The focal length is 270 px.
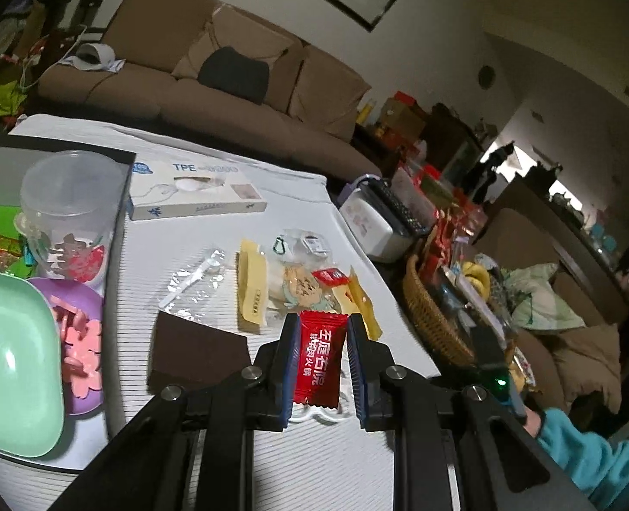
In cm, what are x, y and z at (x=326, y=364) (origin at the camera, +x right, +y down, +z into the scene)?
(0.5, 4.9, 11.3)

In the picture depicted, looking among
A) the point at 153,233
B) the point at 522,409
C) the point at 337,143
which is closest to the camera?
the point at 522,409

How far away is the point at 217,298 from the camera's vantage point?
305 mm

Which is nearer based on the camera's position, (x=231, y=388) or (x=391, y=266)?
(x=231, y=388)

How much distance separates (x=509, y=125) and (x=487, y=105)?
757mm

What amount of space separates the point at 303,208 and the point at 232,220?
0.215 metres

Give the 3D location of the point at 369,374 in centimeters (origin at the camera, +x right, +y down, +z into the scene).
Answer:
(1.8, 4.0, 8.1)

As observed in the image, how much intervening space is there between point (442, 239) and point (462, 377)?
34.3 centimetres

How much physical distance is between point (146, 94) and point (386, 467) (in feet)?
3.984

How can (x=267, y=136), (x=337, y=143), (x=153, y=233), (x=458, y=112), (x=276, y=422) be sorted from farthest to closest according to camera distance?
(x=458, y=112), (x=337, y=143), (x=267, y=136), (x=153, y=233), (x=276, y=422)

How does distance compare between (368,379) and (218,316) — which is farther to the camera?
(218,316)

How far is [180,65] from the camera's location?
98.8cm

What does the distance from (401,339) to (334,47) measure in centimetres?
194.9

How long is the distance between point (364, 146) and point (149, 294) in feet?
5.701

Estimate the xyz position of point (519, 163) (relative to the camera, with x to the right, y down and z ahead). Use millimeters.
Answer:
(3267, -1467, 3151)

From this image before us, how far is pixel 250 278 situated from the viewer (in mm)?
303

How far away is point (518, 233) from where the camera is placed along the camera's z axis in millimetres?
1410

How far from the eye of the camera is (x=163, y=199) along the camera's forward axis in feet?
1.117

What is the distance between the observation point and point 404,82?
192.2 cm

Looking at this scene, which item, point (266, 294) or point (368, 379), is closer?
point (368, 379)

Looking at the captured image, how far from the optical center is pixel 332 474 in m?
0.207

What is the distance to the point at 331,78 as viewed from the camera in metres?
1.446

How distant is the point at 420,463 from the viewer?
4.4 centimetres
